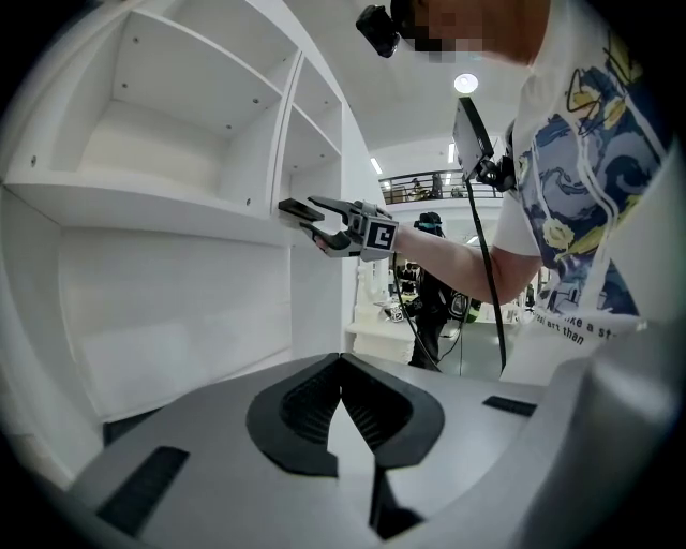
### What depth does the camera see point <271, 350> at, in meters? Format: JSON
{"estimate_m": 0.607}

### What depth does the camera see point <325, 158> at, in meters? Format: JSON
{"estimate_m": 0.573}

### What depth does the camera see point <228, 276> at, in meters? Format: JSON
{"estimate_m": 0.465}

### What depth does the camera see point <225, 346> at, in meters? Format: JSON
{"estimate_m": 0.436}

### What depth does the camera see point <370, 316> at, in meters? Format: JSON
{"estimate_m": 1.290}

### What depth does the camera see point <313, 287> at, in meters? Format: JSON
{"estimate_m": 0.685}

